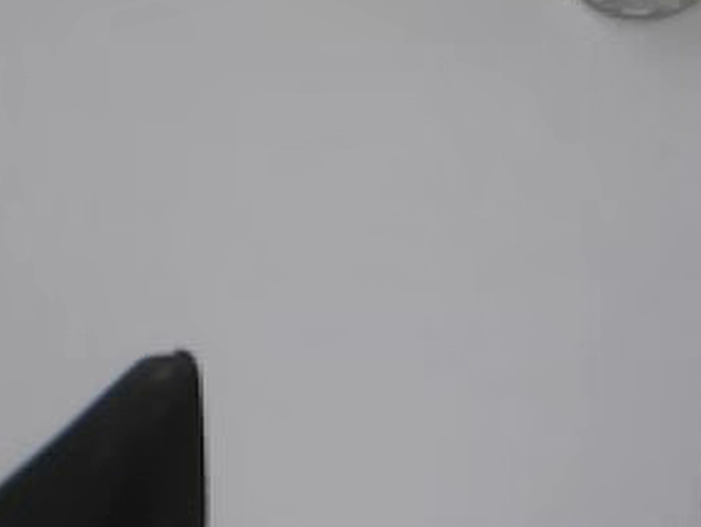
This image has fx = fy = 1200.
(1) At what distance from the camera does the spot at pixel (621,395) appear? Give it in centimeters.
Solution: 38.2 centimeters.
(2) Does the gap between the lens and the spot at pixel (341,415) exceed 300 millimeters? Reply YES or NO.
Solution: YES.
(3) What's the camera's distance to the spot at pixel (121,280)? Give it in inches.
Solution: 16.6 inches.
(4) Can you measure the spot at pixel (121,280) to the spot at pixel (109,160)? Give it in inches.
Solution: 2.2 inches.
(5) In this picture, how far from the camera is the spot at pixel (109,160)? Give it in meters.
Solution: 0.453 meters.
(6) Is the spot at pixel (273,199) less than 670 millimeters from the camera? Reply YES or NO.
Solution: YES.
